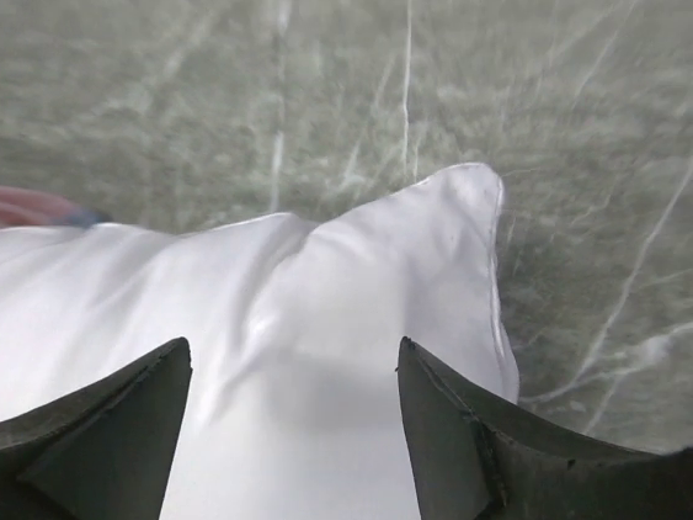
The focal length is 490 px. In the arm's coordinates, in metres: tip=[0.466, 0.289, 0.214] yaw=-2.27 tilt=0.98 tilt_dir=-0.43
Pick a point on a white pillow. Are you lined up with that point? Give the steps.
White pillow: pixel (292, 495)
Where the gripper would land, going straight down: (338, 343)
Offset right in the image: about -0.011 m
Offset up in the image: about -0.055 m
Image right, in the arm's axes = (cos(yaw), sin(yaw)) = (cos(-2.27), sin(-2.27)) = (-0.644, -0.765)
Image up, in the arm's axes = (-sin(yaw), cos(yaw)) = (0.765, -0.644)
Move = offset right * image right + offset up * image up = -0.011 * (-0.644, -0.765) + (-0.055) * (0.765, -0.644) = (-0.035, 0.044) m
New position = tip + move = (0.466, 0.289) + (-0.035, 0.044) = (0.431, 0.333) m
Distance to move = sqrt((-0.035)^2 + 0.044^2) = 0.056 m
Lined up (within 0.02 m)? 0.056 >= 0.02, so no
